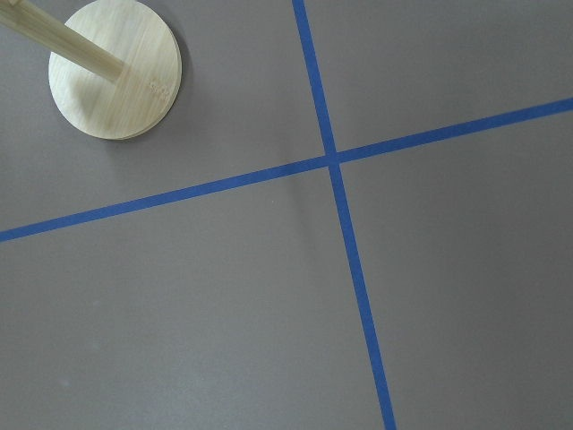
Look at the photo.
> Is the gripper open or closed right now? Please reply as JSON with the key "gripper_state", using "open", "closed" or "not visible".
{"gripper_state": "not visible"}
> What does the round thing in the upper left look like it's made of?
It looks like it's made of pale wood.
> Pixel (491,336) from the wooden stand located at (115,81), distance? A rough figure will do. Write numbers in words.
forty centimetres
> From the camera's point of view, is pixel (91,49) more than 75 centimetres away?
nope
> Which is the closer of the two, the wooden stand located at (115,81) or pixel (44,29)?
pixel (44,29)
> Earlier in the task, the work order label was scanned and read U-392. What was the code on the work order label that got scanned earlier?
The work order label read U-392.
> Where along the depth axis is pixel (414,17), counting from the camera? A rough figure will do. Write numbers in words.
thirty-five centimetres
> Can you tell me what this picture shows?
A grey surface is crossed by two blue lines, with a pale wooden round base and a post rising from it at the upper left.
